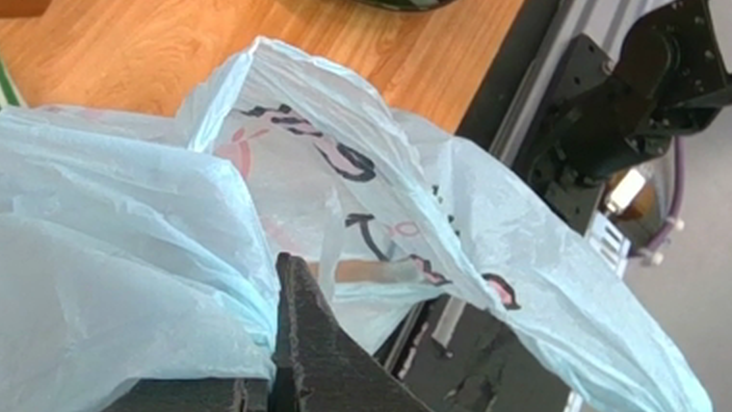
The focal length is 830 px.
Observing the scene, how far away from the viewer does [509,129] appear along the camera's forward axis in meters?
0.62

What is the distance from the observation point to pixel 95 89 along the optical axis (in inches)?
16.88

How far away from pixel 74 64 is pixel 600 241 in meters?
0.39

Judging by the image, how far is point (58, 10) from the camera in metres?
0.43

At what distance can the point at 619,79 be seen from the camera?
22.13 inches

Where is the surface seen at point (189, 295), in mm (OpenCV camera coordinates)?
(-22, 11, 103)

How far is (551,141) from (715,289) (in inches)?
7.79

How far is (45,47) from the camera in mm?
418

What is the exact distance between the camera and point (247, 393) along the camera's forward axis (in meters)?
0.09

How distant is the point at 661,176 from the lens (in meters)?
0.69

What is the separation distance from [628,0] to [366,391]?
71.9 centimetres

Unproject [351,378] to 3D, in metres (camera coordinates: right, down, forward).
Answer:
(-0.002, 0.019, 0.093)

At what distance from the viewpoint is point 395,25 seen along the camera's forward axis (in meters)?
0.57

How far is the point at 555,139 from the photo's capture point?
60.9cm

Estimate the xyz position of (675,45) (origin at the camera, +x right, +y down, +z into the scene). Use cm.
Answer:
(18.7, -9.9, 52.5)
